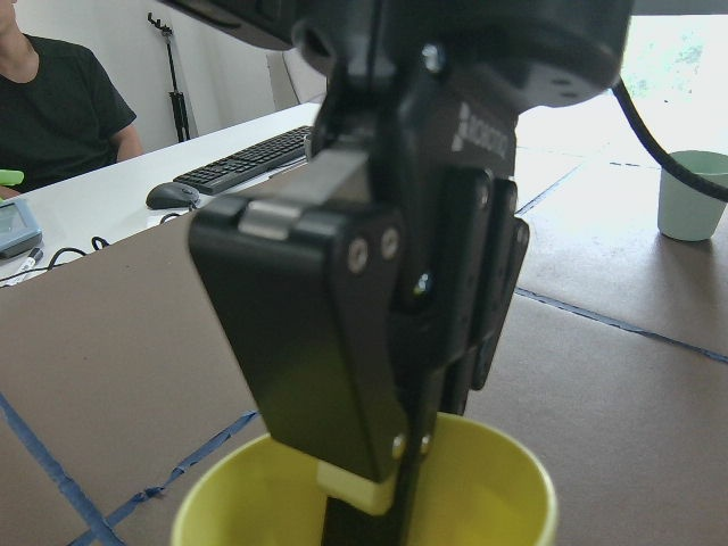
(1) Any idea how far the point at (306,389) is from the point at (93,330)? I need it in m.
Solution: Roughly 0.496 metres.
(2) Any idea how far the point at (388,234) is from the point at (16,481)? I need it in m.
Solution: Roughly 0.404 metres.
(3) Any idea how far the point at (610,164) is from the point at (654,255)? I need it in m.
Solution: Roughly 0.287 metres.
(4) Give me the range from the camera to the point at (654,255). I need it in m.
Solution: Maybe 0.565 metres.
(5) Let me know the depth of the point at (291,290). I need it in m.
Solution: Maybe 0.097 metres.
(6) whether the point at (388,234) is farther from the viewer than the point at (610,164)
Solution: No
